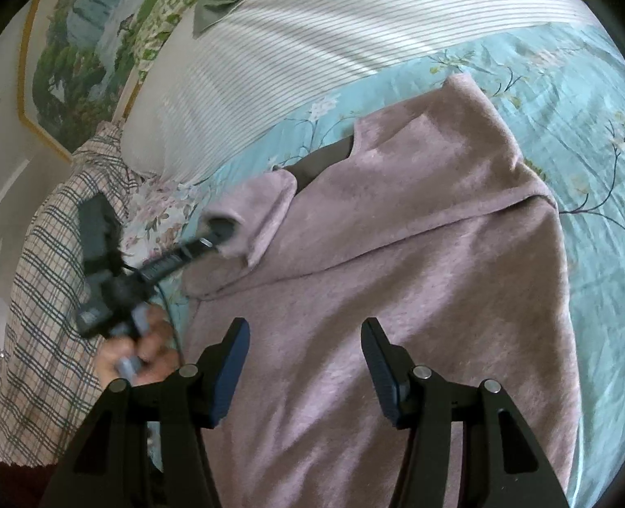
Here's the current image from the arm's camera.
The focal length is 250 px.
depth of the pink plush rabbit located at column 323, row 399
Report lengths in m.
Can't see any pink plush rabbit

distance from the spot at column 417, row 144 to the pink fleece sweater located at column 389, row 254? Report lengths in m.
0.132 m

